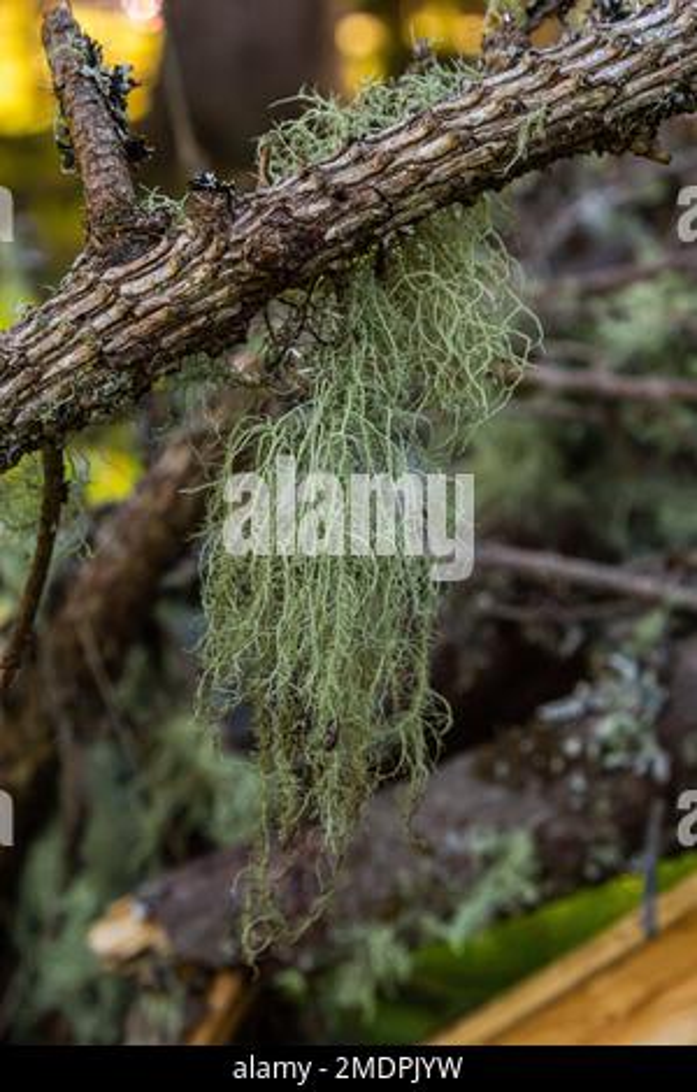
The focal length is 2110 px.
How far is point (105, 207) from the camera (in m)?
0.473
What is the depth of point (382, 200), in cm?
46.8
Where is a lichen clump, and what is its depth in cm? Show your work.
Location: (356, 421)
Edges: (259, 944), (433, 66)
Size in the image = √((433 - 259)² + (944 - 66)²) = 895 px
Actual size ≈ 21.0 cm
Depth = focal length · actual size / size in the image = 2110 · 21.0 / 895 = 49.5 cm
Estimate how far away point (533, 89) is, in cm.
47.2
